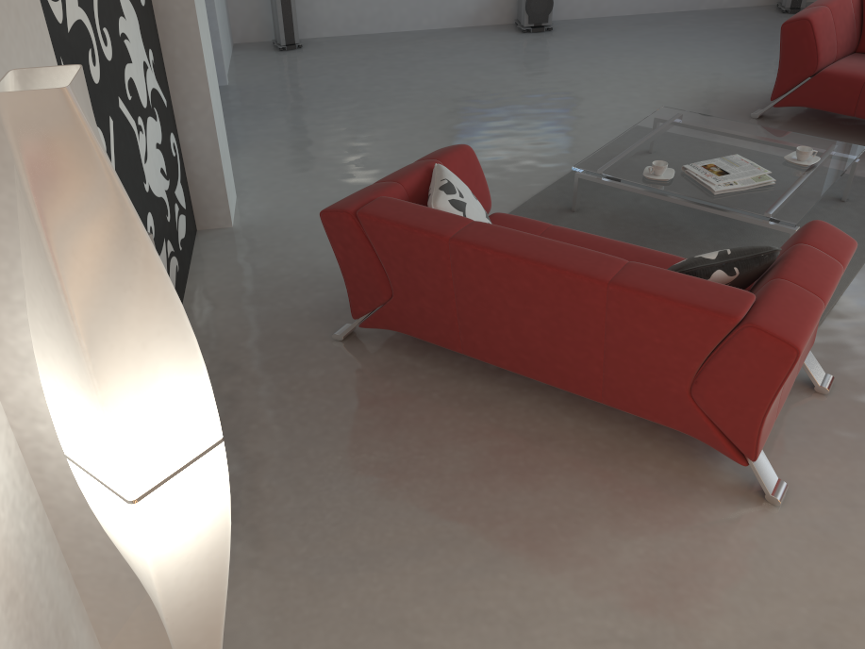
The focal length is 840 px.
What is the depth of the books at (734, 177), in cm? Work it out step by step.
Endpoints: (682, 167), (775, 181)
Real size ≈ 47.9 cm
Apparent size = √((775 - 682)² + (181 - 167)²) = 94 px
Distance = focal length × real size / apparent size = 840 × 47.9 / 94 = 428.0 cm
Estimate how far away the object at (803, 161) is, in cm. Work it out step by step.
Endpoints: (785, 160), (819, 155)
Real size ≈ 17.8 cm
Apparent size = √((819 - 785)² + (160 - 155)²) = 34 px
Distance = focal length × real size / apparent size = 840 × 17.8 / 34 = 439.8 cm
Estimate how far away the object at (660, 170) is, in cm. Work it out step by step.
Endpoints: (643, 171), (674, 171)
Real size ≈ 16.2 cm
Apparent size = 674 - 643 = 31 px
Distance = focal length × real size / apparent size = 840 × 16.2 / 31 = 439.0 cm
